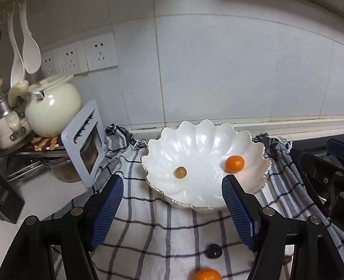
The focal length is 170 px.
closest to lens, point (80, 212) or the dark round fruit at pixel (214, 251) - point (80, 212)
camera-to-cream ceramic pot at pixel (53, 104) distance - 31.3cm
depth of the small tangerine at pixel (234, 164) - 38.0cm
the white scalloped bowl at pixel (203, 143) depth (from camera) - 47.9cm
range the cream ceramic pot at pixel (53, 104) to the dark round fruit at pixel (214, 251) - 43.1cm
depth of the checked cloth at pixel (152, 225) - 31.3cm
